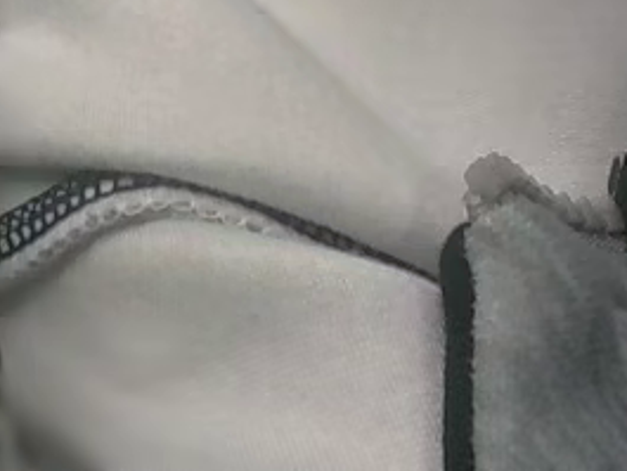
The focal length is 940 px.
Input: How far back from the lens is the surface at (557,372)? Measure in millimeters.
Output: 91 millimeters
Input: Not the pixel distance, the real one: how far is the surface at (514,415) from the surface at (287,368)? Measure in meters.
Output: 0.021 meters
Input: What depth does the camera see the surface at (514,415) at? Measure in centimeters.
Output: 8.8 centimeters
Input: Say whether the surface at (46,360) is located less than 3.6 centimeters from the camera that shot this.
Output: no
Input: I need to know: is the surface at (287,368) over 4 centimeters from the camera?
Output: yes
